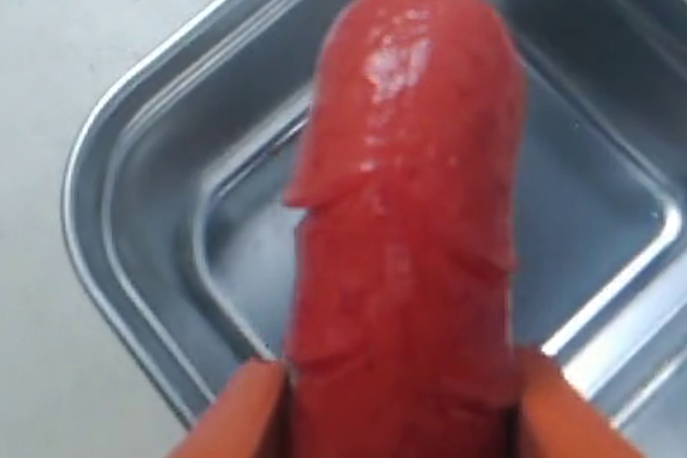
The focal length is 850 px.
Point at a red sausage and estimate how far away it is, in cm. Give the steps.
Pixel: (398, 346)
Edges: (294, 308), (508, 309)
Apparent span = √((508 − 294)² + (309 − 308)²) = 214 px
True span ≈ 2.5 cm
Distance from the camera = focal length × true span / apparent span = 850 × 2.5 / 214 = 9.9 cm
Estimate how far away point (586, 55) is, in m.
0.240
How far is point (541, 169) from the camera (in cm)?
25.7
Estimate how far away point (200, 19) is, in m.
0.206
